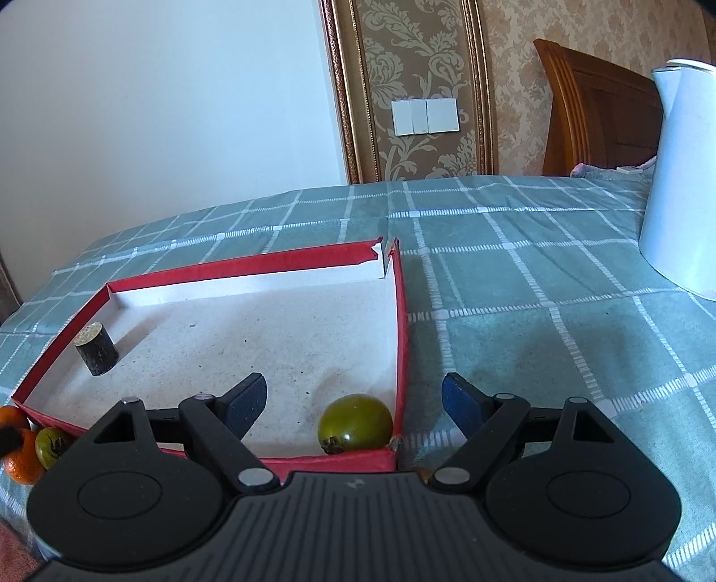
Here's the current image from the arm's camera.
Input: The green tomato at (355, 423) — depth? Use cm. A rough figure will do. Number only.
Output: 14
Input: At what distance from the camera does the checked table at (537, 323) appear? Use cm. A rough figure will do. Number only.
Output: 22
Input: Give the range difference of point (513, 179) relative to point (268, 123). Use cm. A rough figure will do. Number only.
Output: -23
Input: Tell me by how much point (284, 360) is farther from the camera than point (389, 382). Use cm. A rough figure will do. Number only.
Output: 3
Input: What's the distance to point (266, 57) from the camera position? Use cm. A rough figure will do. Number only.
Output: 64
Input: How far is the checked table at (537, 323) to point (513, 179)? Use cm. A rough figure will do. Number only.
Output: 39
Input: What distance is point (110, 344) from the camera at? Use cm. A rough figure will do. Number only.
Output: 23
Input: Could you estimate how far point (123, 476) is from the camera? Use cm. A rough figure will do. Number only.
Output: 5
